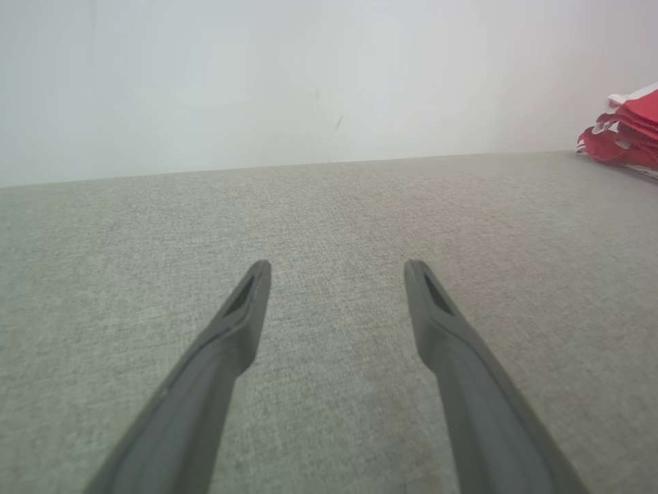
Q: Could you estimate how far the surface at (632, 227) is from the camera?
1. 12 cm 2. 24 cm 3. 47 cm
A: 2.
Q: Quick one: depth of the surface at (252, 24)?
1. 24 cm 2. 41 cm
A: 2.
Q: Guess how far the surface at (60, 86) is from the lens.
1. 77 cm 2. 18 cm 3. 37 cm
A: 3.
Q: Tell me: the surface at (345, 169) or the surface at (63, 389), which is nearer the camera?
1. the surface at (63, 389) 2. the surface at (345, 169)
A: 1.
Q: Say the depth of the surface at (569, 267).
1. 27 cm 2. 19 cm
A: 2.
